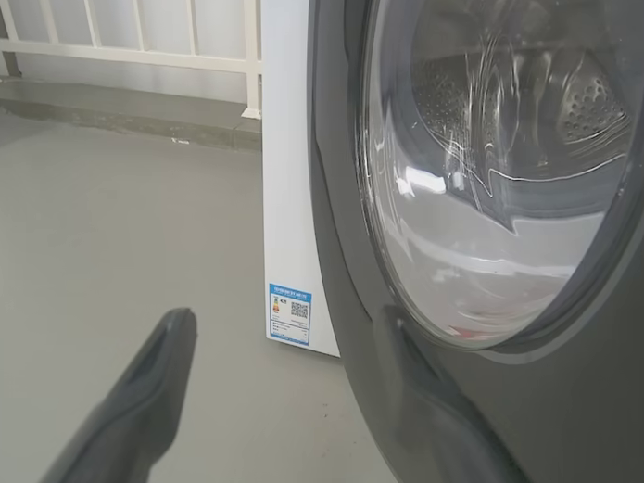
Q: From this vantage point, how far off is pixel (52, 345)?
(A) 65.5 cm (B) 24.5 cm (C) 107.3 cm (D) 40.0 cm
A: A
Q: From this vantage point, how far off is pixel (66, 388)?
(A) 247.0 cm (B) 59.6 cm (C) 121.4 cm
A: B
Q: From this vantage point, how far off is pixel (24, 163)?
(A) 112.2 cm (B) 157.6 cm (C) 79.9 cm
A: A
